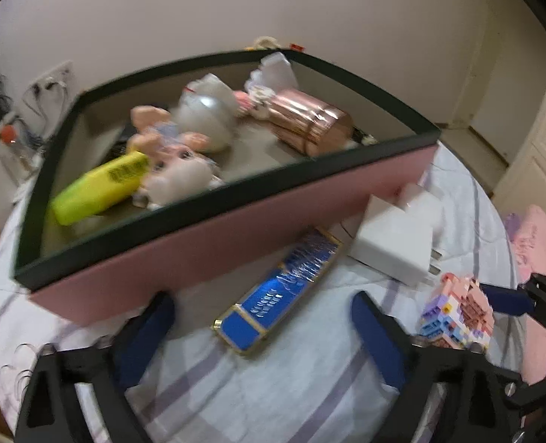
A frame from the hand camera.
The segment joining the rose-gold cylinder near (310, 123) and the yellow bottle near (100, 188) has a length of 145 millimetres.
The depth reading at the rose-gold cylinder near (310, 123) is 150 millimetres.
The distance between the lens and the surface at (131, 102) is 205 millimetres.
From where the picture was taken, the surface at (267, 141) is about 191 millimetres away.
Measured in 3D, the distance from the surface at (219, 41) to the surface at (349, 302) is 1164 millimetres.
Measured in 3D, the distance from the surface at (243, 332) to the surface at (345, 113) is 153 millimetres.
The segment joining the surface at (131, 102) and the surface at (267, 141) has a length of 173 millimetres.
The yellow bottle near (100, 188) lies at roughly 112 millimetres from the camera.
